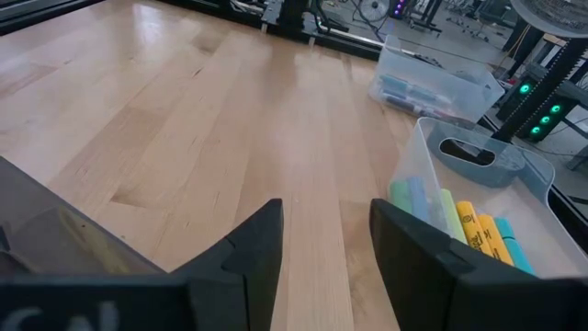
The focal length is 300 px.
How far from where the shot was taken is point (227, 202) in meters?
0.257

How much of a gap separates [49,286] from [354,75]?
609 millimetres

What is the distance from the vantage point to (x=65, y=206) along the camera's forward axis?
209mm

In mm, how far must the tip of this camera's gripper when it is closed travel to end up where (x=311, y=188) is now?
192

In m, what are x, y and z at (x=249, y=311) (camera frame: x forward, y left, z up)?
(0.064, 0.009, -0.032)

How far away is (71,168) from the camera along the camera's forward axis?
0.237 meters

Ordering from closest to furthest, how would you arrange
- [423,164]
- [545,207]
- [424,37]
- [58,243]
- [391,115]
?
[58,243]
[423,164]
[545,207]
[391,115]
[424,37]

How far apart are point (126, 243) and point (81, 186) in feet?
0.215

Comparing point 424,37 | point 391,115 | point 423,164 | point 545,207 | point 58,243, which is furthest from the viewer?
point 424,37

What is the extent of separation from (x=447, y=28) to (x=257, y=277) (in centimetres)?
447.0

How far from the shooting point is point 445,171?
0.400 meters

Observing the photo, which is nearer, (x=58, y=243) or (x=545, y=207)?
(x=58, y=243)

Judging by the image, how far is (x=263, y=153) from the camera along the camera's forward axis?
0.323m

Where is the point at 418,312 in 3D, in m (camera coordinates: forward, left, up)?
(0.071, -0.031, -0.035)

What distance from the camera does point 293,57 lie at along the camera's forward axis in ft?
1.877

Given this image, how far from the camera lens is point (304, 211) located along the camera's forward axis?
27.5 centimetres

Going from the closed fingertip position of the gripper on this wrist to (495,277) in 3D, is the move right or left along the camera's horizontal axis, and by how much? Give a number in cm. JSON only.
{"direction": "right", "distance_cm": 2.8}

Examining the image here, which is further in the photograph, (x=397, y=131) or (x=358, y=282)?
(x=397, y=131)

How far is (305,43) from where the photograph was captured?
2.150 ft

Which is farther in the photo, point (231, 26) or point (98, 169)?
point (231, 26)

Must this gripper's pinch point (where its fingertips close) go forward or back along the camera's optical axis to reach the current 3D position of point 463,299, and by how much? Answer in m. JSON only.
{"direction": "back", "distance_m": 0.055}

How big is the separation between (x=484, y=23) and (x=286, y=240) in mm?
4465

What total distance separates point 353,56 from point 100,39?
49.9cm

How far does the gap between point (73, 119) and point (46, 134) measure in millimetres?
30

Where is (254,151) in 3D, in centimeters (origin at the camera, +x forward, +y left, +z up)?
(32.2, 3.8, 1.5)

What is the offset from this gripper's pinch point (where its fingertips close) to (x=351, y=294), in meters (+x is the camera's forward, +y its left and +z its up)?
(0.114, -0.036, -0.079)

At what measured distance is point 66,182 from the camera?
0.227 m
